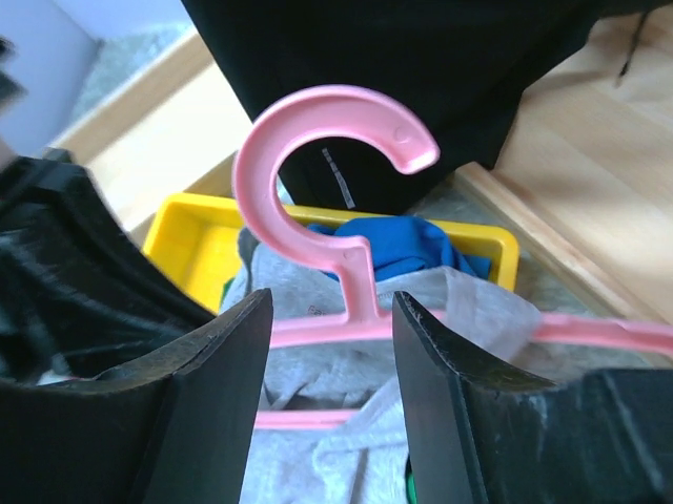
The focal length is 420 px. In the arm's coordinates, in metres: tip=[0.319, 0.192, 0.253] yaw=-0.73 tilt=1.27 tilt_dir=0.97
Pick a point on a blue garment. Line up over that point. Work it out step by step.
Blue garment: pixel (407, 244)
Where the gripper would land: (379, 329)
Offset right in the image ~ -0.004 m
Offset up in the image ~ 0.077 m
Image right, in the arm's axes = (cos(yaw), sin(yaw)) = (cos(-0.73), sin(-0.73)) = (0.745, -0.667)
Image up, in the arm's axes = (-sin(yaw), cos(yaw)) = (0.667, 0.745)
Move = offset right * image right + offset up * image up = -0.004 * (0.745, -0.667) + 0.077 * (0.667, 0.745) = (0.048, 0.060) m
Target = tip + move = (0.319, 0.192) + (0.048, 0.060) = (0.367, 0.252) m
Distance to move = sqrt(0.048**2 + 0.060**2) = 0.077 m
Lined up to begin with (within 0.02 m)? 0.077 >= 0.02, so no
